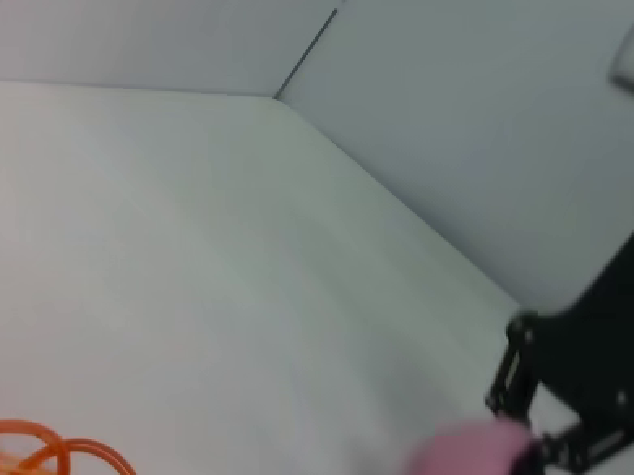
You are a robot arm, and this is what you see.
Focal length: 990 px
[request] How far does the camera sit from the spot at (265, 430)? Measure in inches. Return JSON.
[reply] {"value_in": 18.3}
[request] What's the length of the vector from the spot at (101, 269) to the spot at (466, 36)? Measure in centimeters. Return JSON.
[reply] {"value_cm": 44.2}
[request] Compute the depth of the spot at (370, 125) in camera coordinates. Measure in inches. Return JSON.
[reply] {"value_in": 34.3}
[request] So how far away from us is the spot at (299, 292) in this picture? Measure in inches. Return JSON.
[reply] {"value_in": 23.7}
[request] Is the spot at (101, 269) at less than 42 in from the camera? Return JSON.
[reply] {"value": true}
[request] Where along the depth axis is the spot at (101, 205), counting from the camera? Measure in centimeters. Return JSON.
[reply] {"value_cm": 54.6}
